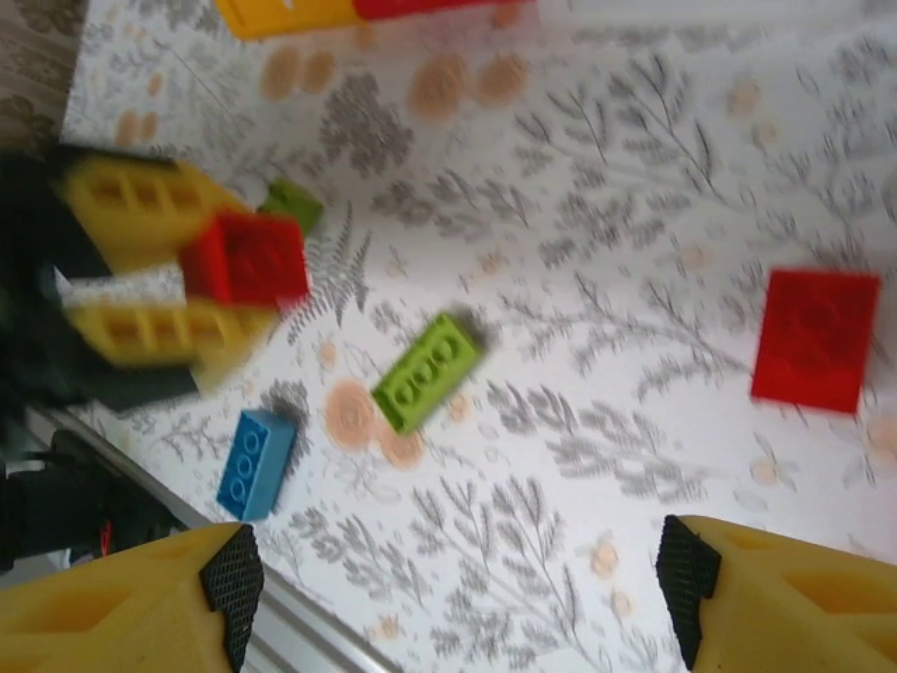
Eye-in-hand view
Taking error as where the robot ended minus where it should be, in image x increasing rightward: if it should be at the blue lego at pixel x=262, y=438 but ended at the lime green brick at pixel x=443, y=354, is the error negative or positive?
positive

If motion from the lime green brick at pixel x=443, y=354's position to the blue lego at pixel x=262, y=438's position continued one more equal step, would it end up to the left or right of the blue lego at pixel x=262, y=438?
left

